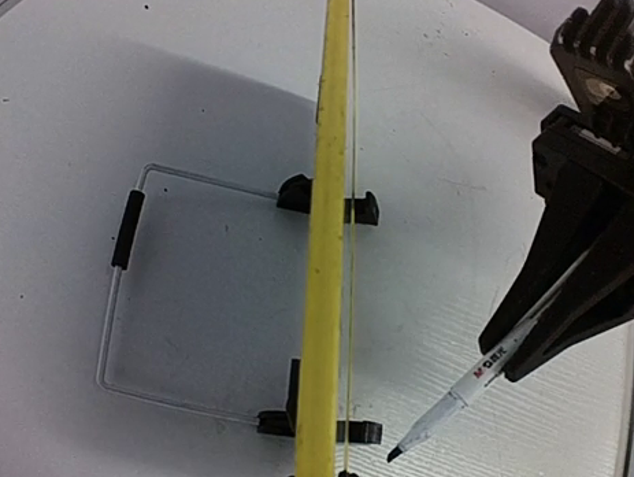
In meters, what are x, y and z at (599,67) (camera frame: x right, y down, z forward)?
(0.074, -0.046, 0.102)

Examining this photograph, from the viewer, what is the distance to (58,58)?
35.2cm

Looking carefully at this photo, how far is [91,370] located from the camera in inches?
9.89

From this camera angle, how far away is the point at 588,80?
113mm

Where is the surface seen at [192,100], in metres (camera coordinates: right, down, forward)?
(-0.102, -0.112, 0.361)

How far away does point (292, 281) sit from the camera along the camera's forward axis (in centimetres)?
31.0

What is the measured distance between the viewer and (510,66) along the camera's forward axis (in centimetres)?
50.2

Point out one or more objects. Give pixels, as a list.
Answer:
- wire stand [129, 230]

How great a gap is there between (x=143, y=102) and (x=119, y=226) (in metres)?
0.12

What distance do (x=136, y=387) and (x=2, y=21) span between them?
38.5 centimetres

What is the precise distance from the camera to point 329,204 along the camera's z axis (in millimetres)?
77

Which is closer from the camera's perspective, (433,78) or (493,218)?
(493,218)

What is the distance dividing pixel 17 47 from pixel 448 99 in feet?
1.38

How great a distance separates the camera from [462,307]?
33.1 centimetres

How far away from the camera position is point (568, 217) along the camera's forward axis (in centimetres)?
16.5

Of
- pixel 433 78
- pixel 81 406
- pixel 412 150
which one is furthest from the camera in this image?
pixel 433 78

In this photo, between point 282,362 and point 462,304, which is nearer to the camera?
point 282,362

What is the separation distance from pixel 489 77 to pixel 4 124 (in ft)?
1.58
